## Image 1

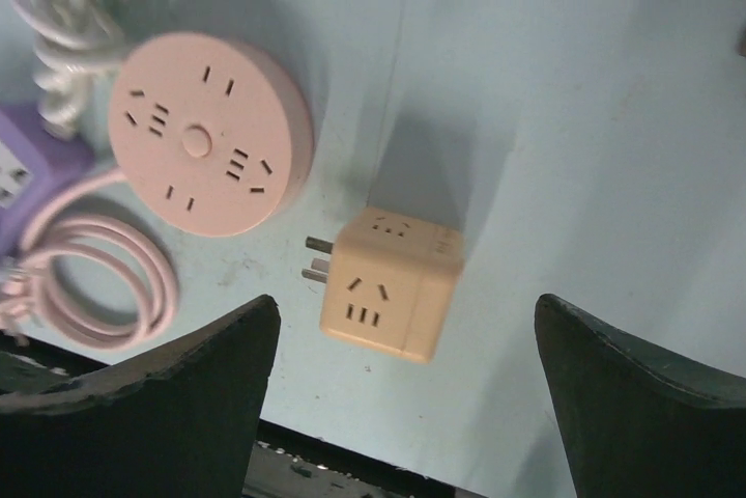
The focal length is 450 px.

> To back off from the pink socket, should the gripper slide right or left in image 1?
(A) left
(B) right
(B) right
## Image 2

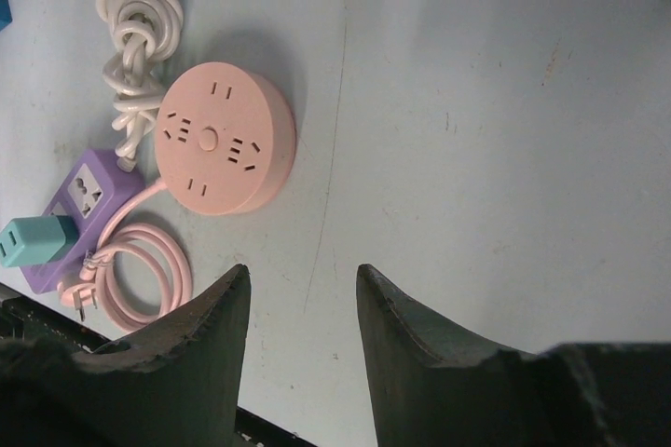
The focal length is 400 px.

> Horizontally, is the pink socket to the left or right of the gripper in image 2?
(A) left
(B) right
(A) left
